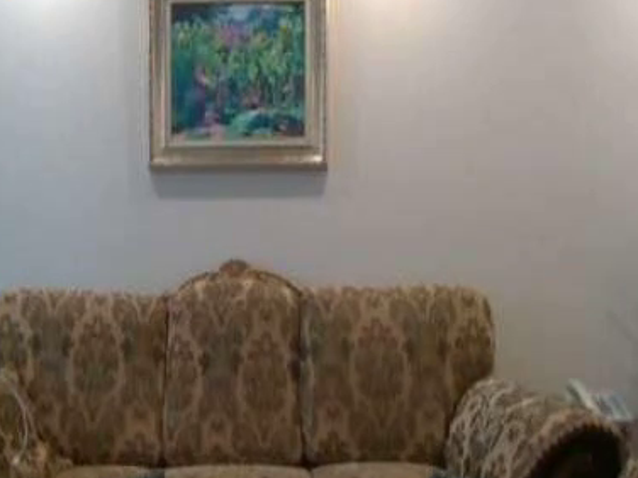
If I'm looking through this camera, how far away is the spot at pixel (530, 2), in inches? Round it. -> Approx. 105 in.
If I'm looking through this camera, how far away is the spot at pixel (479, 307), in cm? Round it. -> Approx. 224 cm.
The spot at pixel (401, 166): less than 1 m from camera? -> No.
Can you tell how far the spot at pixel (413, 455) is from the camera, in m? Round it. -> Approx. 2.08 m.
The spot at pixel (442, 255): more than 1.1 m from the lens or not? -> Yes.
